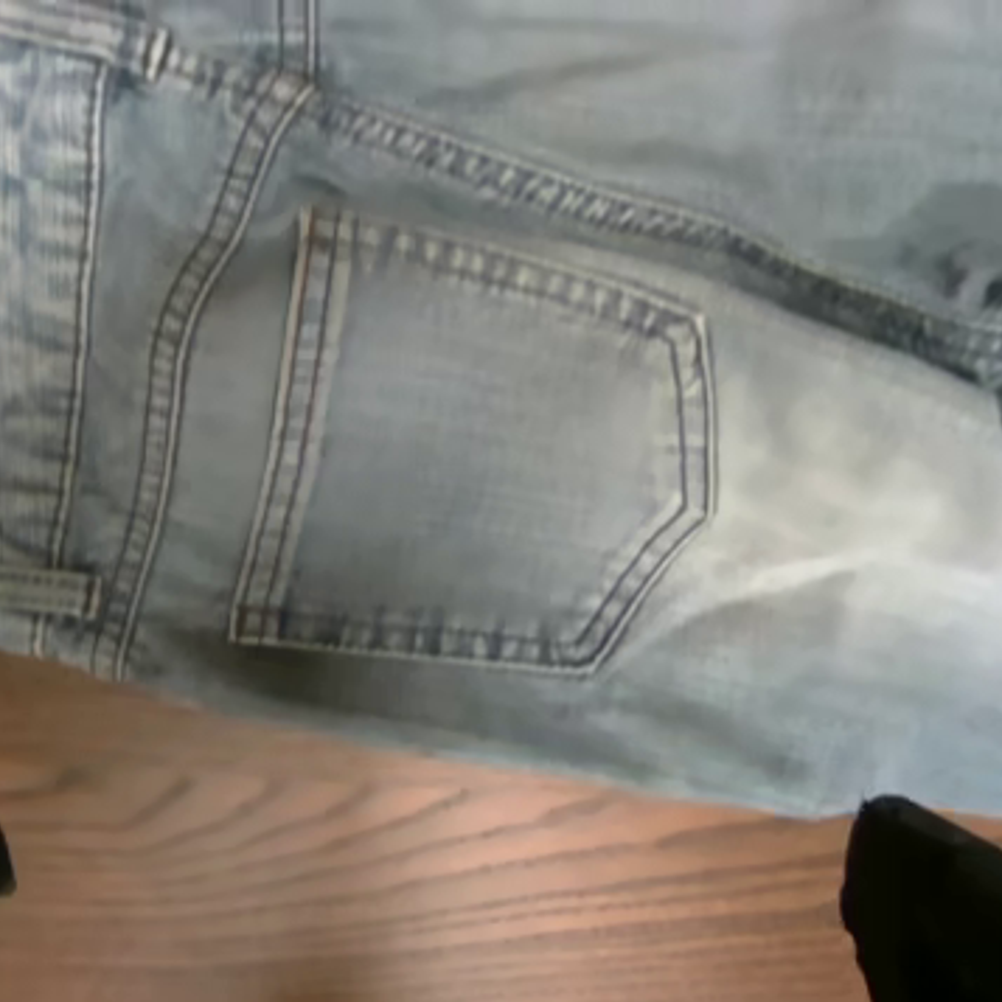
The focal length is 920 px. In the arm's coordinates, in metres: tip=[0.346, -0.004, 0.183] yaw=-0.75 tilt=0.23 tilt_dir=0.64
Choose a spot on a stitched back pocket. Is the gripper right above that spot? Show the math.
Stitched back pocket: at (486, 489)
Spot straight below the gripper: (390, 479)
Gap right in the image ≈ 0.029 m
Gap up in the image ≈ -0.002 m
Image right, in the arm's axes = (cos(yaw), sin(yaw)) = (cos(-0.75), sin(-0.75)) = (0.732, -0.682)
Image up, in the arm's axes = (-sin(yaw), cos(yaw)) = (0.682, 0.732)
Move = gap right × image right + gap up × image up = 0.029 × (0.732, -0.682) + (-0.002) × (0.682, 0.732) = (0.020, -0.021) m
Target = tip + move = (0.346, -0.004) + (0.020, -0.021) = (0.366, -0.025) m
Distance to move = √(0.020² + (-0.021)²) = 0.029 m
Lined up (within 0.02 m)? 0.029 ≥ 0.02, so no
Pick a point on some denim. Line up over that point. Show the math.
Denim: at (543, 422)
Spot straight below the gripper: (390, 479)
Gap right in the image ≈ 0.045 m
Gap up in the image ≈ 0.018 m
Image right, in the arm's axes = (cos(yaw), sin(yaw)) = (cos(-0.75), sin(-0.75)) = (0.732, -0.682)
Image up, in the arm's axes = (-sin(yaw), cos(yaw)) = (0.682, 0.732)
Move = gap right × image right + gap up × image up = 0.045 × (0.732, -0.682) + 0.018 × (0.682, 0.732) = (0.045, -0.018) m
Target = tip + move = (0.346, -0.004) + (0.045, -0.018) = (0.391, -0.022) m
Distance to move = √(0.045² + (-0.018)²) = 0.048 m
Already lined up (within 0.02 m)? 0.048 ≥ 0.02, so no
